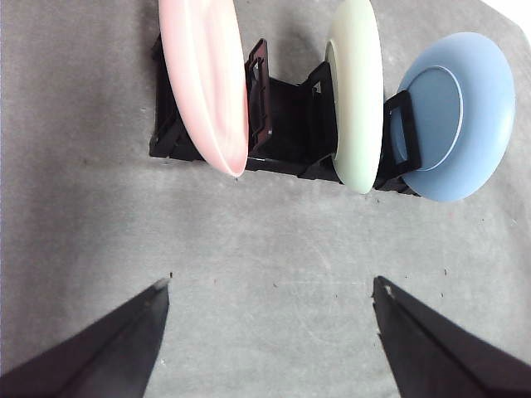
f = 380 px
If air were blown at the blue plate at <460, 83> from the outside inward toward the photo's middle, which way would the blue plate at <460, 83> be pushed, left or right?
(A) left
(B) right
(A) left
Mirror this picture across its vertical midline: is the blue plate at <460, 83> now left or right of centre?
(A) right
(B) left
(B) left
